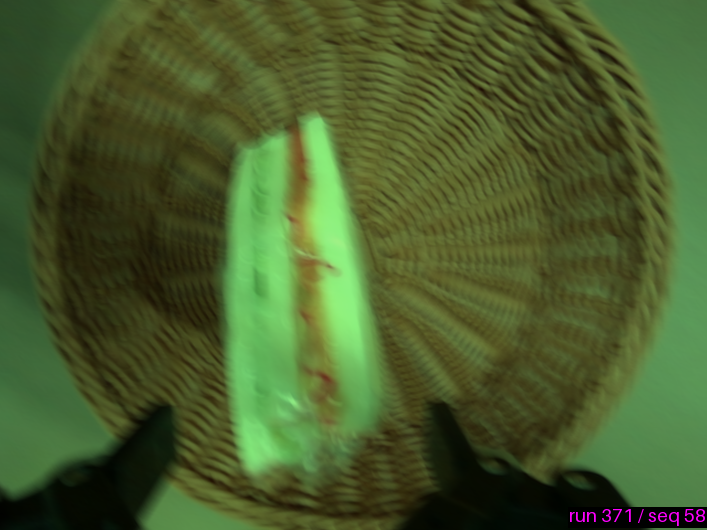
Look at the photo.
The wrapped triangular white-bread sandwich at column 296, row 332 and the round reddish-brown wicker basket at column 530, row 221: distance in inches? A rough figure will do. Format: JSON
{"result_in": 6}

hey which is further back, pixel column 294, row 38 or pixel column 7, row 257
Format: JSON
{"result": "pixel column 7, row 257"}

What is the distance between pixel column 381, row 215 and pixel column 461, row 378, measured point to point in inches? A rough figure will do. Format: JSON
{"result_in": 4}

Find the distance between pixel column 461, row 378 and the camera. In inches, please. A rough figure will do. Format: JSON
{"result_in": 10}

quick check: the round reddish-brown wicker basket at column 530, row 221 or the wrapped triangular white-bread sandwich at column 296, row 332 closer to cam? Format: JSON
{"result": "wrapped triangular white-bread sandwich"}

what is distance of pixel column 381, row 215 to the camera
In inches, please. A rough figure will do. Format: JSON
{"result_in": 9}

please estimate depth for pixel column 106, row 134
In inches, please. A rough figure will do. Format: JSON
{"result_in": 8}

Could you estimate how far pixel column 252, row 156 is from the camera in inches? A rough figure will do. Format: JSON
{"result_in": 8}

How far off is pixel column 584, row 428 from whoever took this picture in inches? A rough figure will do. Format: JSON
{"result_in": 8}

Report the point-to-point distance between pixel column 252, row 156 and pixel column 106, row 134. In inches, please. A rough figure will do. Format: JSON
{"result_in": 3}

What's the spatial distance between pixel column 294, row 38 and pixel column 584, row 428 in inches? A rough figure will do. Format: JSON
{"result_in": 9}

